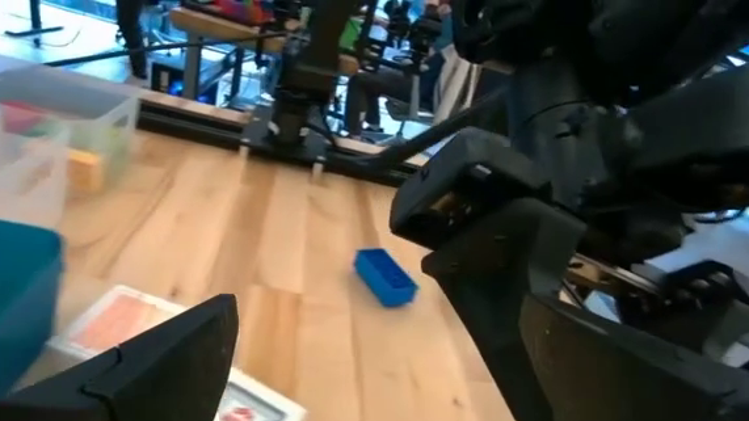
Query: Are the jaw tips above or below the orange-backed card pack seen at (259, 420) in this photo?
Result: In the photo, the jaw tips are above the orange-backed card pack seen at (259, 420).
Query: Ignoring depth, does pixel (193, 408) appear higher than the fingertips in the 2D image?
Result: No.
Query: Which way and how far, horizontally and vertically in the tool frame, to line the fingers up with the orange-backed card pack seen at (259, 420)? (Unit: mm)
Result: Go 61 millimetres left and 123 millimetres down.
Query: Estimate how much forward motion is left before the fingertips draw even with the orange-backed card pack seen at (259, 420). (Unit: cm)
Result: Approximately 9.4 centimetres.
